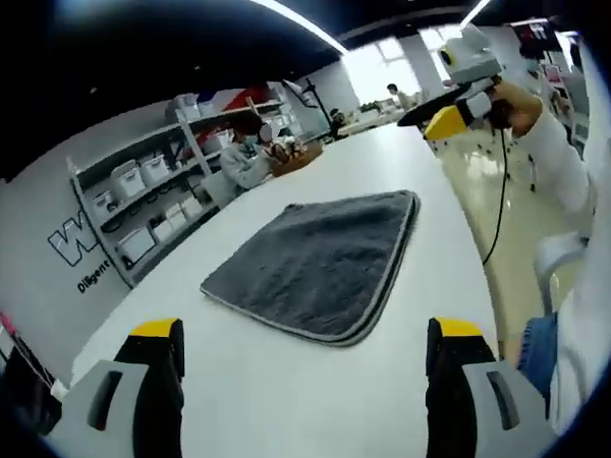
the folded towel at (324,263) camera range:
0.32 m
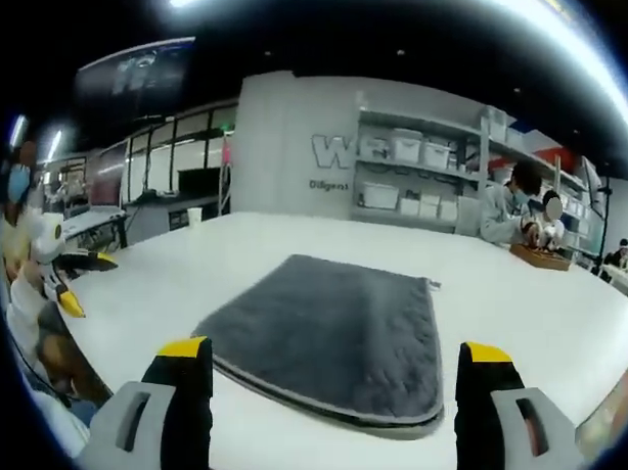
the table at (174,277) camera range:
0.41 m
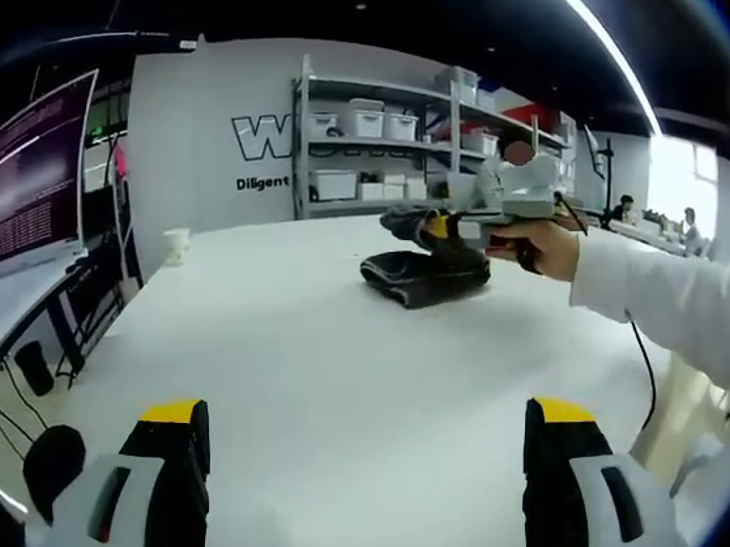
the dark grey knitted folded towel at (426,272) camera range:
0.41 m
